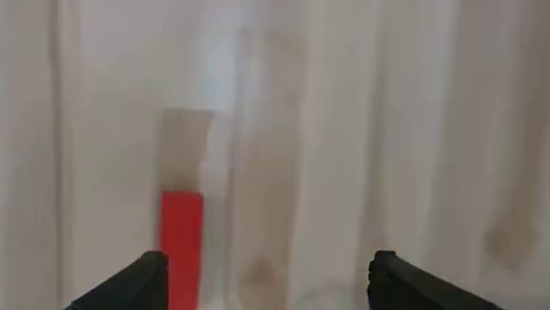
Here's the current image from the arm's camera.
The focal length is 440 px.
1. So how far away from us is pixel (x=299, y=265) in this picture?
277 mm
2. So how far away from us is pixel (x=274, y=58) in this picture?
263 mm
3. So how far away from us is pixel (x=439, y=188) in this picture?
294 mm
